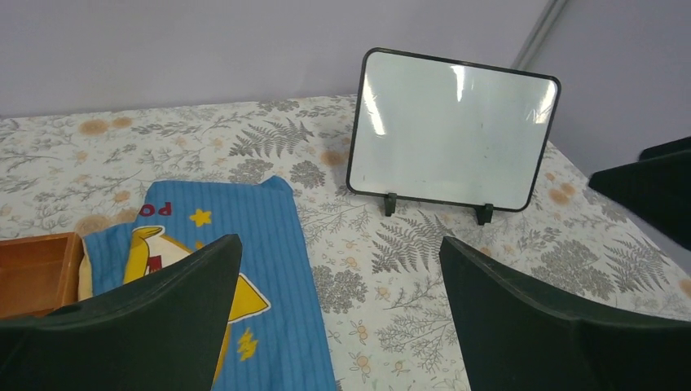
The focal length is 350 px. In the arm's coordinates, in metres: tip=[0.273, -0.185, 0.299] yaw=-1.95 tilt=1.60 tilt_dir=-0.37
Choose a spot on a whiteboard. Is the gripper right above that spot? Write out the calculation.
Whiteboard: pixel (454, 116)
Going straight down, the gripper lands: below the image
Offset right in the image: about 0.186 m
Offset up in the image: about 0.347 m
Image right, in the arm's axes = (cos(yaw), sin(yaw)) = (cos(-1.95), sin(-1.95)) = (-0.370, -0.929)
Image up, in the arm's axes = (-sin(yaw), cos(yaw)) = (0.929, -0.370)
Move = offset right * image right + offset up * image up = 0.186 * (-0.370, -0.929) + 0.347 * (0.929, -0.370) = (0.254, -0.301) m
New position = tip + move = (0.273, -0.185) + (0.254, -0.301) = (0.527, -0.486) m
Length of the move = sqrt(0.254^2 + (-0.301)^2) = 0.394 m
Lined up (within 0.02 m)? 0.394 >= 0.02, so no
